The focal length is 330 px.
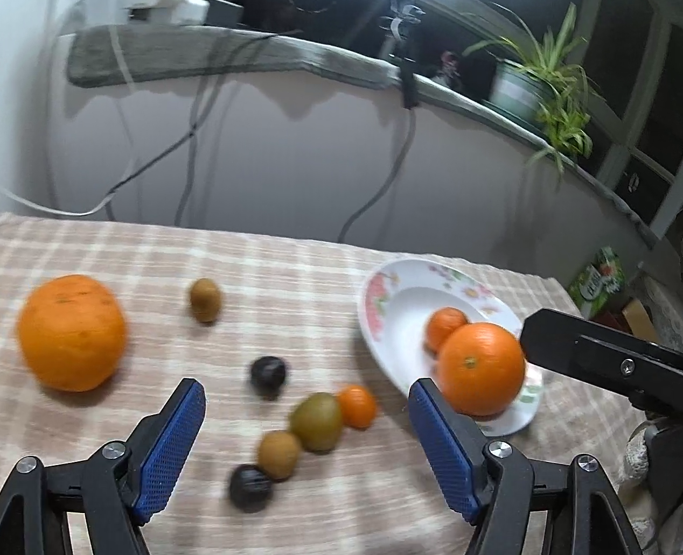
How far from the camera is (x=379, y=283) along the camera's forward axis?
27.2 cm

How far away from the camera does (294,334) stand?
241 millimetres

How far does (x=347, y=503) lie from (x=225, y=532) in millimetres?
70

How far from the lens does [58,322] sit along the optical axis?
0.12m

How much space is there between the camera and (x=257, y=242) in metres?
0.31

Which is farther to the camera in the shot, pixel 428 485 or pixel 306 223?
pixel 306 223

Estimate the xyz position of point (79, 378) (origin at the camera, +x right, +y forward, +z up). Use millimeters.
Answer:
(-139, 130, -53)

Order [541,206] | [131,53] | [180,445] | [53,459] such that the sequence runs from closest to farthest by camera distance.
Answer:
[180,445] → [53,459] → [131,53] → [541,206]

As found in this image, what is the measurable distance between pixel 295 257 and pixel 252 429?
0.576 ft

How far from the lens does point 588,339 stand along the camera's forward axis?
3.20 inches

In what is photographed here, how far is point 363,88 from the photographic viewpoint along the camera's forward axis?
15.17 inches

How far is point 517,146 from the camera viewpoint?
48.1 centimetres

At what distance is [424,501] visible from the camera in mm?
165

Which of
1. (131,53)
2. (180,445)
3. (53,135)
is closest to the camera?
(180,445)

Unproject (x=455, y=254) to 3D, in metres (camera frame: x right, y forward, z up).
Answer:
(0.224, 0.621, 0.047)

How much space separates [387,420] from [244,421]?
95mm

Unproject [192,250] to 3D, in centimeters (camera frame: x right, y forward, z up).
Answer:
(-13.0, 26.9, 2.5)

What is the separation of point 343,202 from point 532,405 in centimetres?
38.3

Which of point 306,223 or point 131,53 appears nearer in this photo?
point 131,53

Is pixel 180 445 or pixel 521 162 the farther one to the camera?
pixel 521 162

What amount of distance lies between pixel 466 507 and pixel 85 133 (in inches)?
20.56

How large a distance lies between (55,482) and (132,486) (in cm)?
2.4

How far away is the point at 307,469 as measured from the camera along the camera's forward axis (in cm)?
16.6
